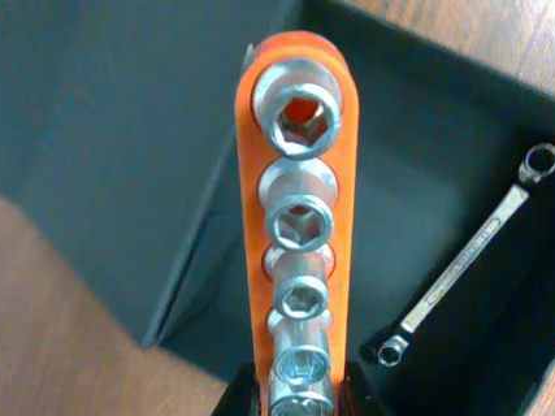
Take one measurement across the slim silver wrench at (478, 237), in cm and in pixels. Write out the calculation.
True size ≈ 16.9 cm
Edges: (379, 361), (553, 145)
Size in the image = √((553 − 379)² + (361 − 145)²) = 277 px
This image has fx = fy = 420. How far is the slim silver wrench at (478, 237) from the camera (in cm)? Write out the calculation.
Depth = focal length × true size / size in the image = 420 × 16.9 / 277 = 25.6 cm
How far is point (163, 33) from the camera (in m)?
0.228
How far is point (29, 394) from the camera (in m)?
0.342
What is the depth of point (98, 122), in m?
0.255
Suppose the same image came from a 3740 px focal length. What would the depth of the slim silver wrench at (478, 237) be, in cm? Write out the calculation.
Depth = focal length × true size / size in the image = 3740 × 16.9 / 277 = 228.2 cm
